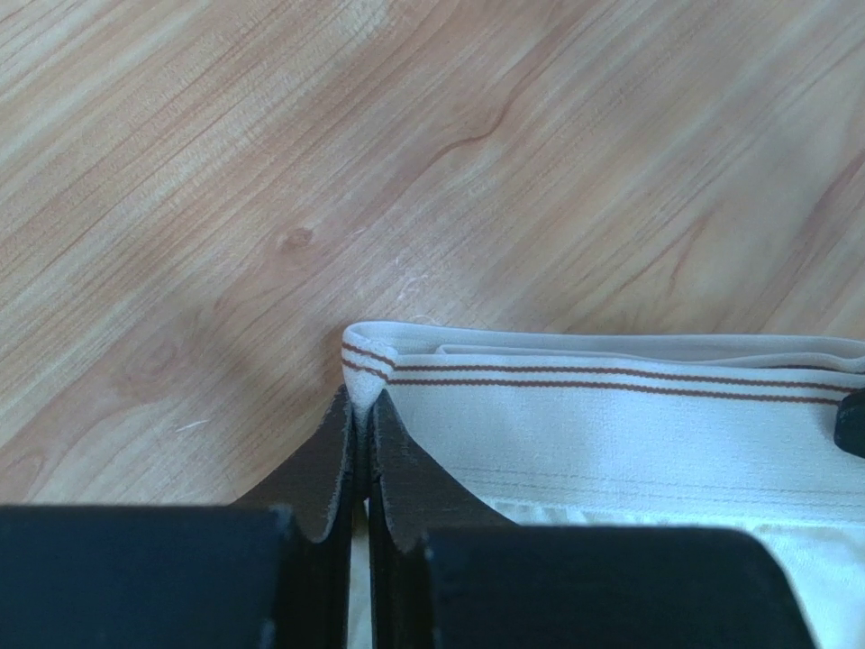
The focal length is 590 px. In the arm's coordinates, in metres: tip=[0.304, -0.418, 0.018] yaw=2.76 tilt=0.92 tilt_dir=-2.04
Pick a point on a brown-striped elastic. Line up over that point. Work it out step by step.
Brown-striped elastic: at (622, 406)
Going straight down, the gripper lands at: (361, 402)
Gap right in the picture ≈ 0.060 m
Gap up in the picture ≈ 0.001 m
Picture right, in the arm's axes = (cos(yaw), sin(yaw)) = (cos(2.76), sin(2.76)) = (-0.928, 0.372)
Picture up, in the arm's axes = (-sin(yaw), cos(yaw)) = (-0.372, -0.928)
Move = gap right · picture right + gap up · picture up = 0.060 · (-0.928, 0.372) + 0.001 · (-0.372, -0.928) = (-0.056, 0.021) m
Target = tip + move = (0.304, -0.418) + (-0.056, 0.021) = (0.248, -0.397) m
Length of the move = √((-0.056)² + 0.021²) = 0.060 m
Lined up before the move (within 0.02 m)? 0.060 ≥ 0.02, so no
